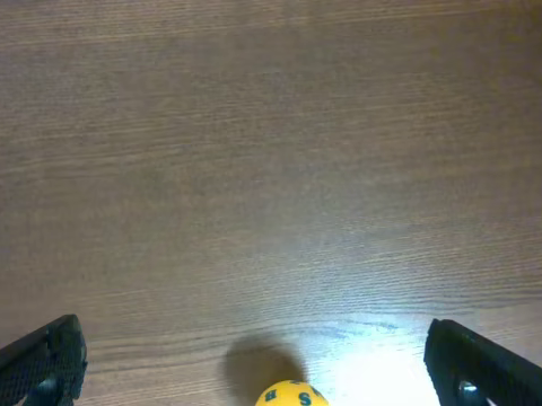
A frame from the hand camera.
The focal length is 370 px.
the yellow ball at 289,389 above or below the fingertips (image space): below
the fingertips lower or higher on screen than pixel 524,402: higher
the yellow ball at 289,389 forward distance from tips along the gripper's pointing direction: 5 in
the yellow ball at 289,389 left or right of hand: right
